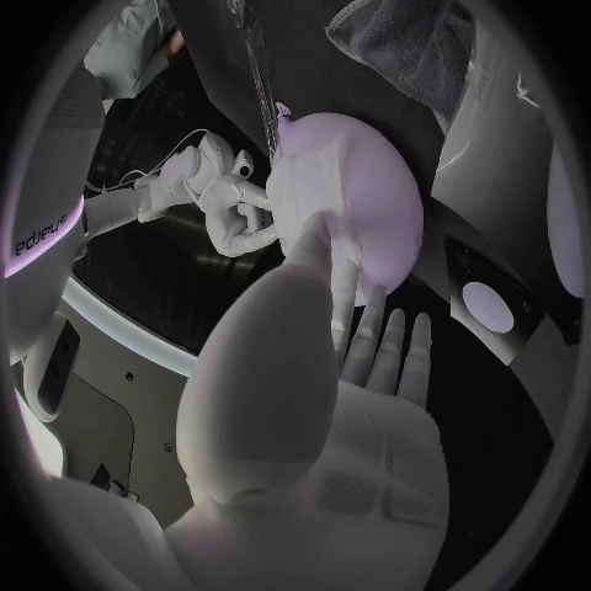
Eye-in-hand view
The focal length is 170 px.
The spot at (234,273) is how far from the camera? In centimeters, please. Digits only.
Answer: 137.2
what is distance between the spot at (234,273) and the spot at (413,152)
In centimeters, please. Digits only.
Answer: 141.6
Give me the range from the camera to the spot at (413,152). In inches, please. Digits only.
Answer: 4.5
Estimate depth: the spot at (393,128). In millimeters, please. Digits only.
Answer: 111
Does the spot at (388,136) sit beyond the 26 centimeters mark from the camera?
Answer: No
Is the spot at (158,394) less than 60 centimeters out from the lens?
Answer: No
